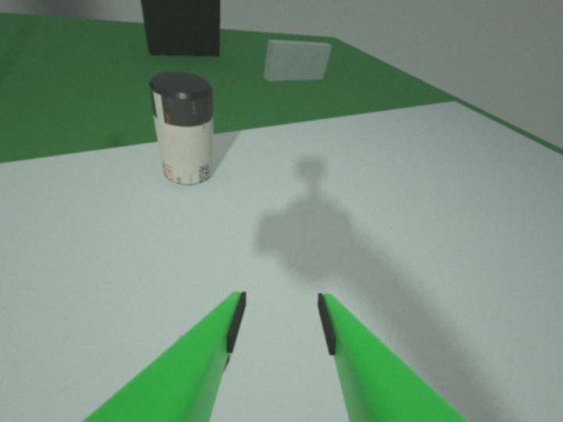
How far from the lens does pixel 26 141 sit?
149.5cm

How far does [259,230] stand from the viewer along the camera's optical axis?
0.315 metres

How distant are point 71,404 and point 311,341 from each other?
180mm

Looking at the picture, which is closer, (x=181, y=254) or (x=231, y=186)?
(x=181, y=254)

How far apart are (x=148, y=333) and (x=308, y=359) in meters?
0.137

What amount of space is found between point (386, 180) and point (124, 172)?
1.314 ft

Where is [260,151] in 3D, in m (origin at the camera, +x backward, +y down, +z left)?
(-0.436, -0.099, 0.035)

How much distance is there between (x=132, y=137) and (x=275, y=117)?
3.757 feet

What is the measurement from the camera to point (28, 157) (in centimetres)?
140.8

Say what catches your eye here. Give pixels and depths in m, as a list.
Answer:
- can [183, 126]: 0.284 m

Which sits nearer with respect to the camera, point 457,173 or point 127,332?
point 127,332

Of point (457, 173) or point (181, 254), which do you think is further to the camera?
point (457, 173)

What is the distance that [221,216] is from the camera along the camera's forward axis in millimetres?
320

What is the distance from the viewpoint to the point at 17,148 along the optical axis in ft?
4.731

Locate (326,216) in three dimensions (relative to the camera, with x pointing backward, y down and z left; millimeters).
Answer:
(-355, 8, -61)

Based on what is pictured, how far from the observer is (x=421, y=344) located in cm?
25.3

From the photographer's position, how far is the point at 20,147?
1.451 m

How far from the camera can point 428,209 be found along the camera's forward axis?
41.1cm
